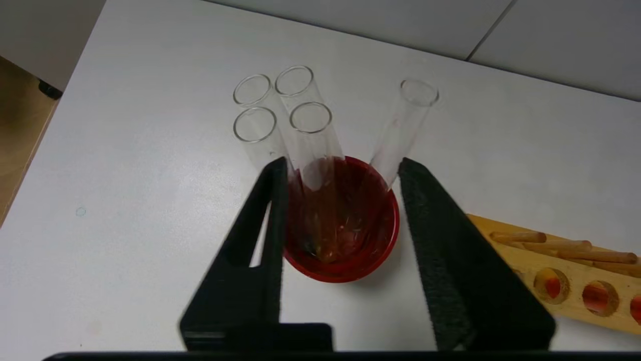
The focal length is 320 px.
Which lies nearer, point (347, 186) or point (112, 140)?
point (347, 186)

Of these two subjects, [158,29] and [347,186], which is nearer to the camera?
[347,186]

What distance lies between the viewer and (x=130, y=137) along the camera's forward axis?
0.318 meters

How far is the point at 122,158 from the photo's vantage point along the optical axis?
1.025 ft

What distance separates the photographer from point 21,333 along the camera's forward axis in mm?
278

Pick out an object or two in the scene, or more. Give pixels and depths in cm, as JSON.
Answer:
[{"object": "cup", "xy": [350, 266], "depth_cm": 22.1}, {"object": "rack", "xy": [561, 271], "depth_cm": 20.7}]

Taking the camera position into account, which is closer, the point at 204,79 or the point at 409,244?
the point at 409,244

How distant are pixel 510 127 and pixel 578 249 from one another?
138 millimetres

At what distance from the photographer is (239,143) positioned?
316 millimetres

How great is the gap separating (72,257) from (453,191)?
360 mm

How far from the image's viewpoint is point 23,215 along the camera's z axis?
0.984 ft

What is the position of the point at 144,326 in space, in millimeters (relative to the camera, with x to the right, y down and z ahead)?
(-150, 129, 279)

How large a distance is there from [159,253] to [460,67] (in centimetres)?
35.1

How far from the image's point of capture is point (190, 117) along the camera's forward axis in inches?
12.73

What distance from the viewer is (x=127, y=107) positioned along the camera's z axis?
32.5 centimetres

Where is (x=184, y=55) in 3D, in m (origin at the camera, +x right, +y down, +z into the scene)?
(-0.141, -0.129, 0.340)

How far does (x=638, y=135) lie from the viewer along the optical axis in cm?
32.2

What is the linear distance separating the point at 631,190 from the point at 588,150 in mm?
53
